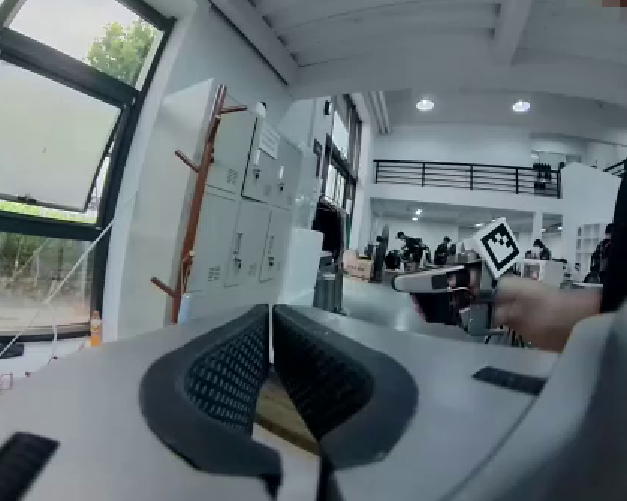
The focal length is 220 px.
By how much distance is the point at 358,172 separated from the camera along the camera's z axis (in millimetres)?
5473

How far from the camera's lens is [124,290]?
0.932 m

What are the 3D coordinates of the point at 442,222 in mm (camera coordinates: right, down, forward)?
(3269, -600, 5514)

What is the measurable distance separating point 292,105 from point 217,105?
6.375ft

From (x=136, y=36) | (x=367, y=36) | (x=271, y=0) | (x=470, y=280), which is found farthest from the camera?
(x=367, y=36)

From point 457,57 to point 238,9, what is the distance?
1.931 m

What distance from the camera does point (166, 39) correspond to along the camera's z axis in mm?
907

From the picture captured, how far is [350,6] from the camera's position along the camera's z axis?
1123 mm

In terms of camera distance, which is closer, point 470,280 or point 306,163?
point 470,280

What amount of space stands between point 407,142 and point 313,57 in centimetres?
458.3

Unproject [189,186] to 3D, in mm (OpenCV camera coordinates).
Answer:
(-478, -236, 758)

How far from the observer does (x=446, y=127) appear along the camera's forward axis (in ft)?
16.789

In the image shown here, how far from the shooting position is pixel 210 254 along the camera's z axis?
948 mm

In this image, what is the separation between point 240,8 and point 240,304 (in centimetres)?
209.9

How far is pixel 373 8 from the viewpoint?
111.5 centimetres

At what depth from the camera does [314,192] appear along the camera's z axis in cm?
218.4

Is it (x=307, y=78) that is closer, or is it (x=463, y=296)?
(x=463, y=296)

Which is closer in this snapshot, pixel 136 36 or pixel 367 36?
pixel 136 36

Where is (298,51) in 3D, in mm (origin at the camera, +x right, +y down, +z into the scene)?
(-70, -1954, 1694)

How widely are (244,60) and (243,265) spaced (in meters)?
1.630

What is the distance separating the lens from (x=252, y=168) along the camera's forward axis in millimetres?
1066

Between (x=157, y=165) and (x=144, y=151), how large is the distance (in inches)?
8.46

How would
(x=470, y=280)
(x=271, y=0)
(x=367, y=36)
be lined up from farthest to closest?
(x=367, y=36) > (x=271, y=0) > (x=470, y=280)
